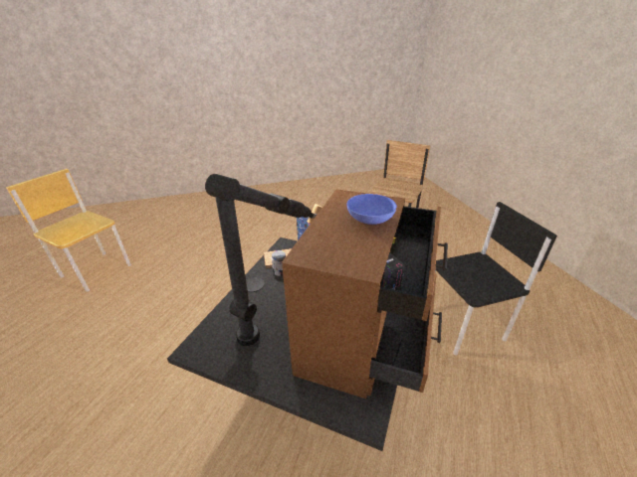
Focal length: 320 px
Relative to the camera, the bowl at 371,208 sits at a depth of 1.11 m.
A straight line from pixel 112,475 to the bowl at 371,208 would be 1.76 m long.
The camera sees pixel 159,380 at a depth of 1.98 m.
